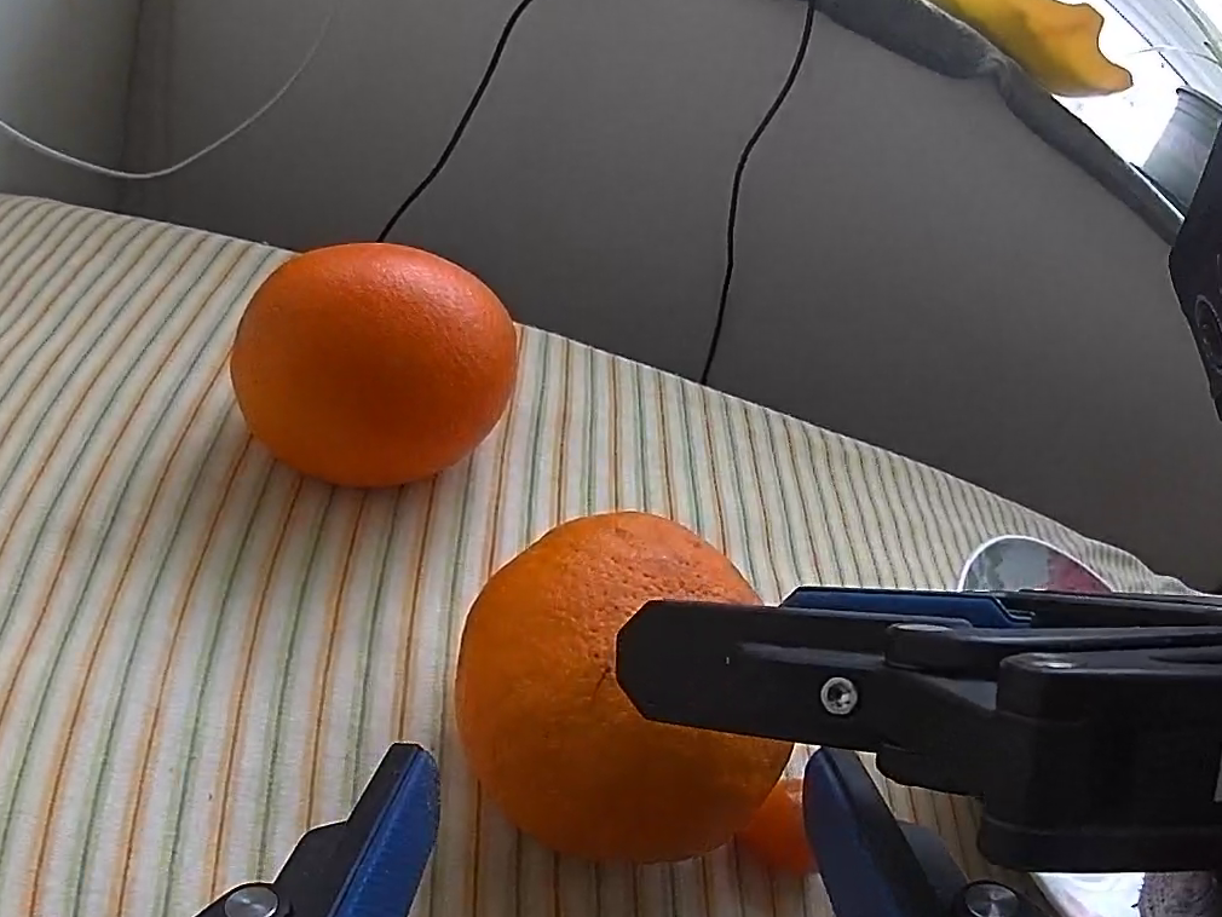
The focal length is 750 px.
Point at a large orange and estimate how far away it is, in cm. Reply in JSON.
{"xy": [599, 779], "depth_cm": 12.4}
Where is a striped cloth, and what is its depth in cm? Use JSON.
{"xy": [15, 642], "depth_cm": 12.6}
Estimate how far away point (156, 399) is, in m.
0.181
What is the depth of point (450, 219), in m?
0.391
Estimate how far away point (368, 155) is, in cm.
35.7
